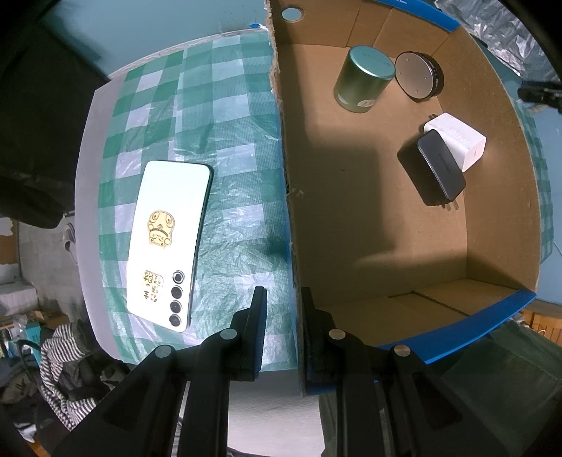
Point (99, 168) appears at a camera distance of 187 mm.
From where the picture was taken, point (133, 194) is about 189 mm away.
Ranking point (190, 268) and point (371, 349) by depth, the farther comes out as point (190, 268).
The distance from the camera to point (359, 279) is 190 mm.
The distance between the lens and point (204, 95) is 188 mm.
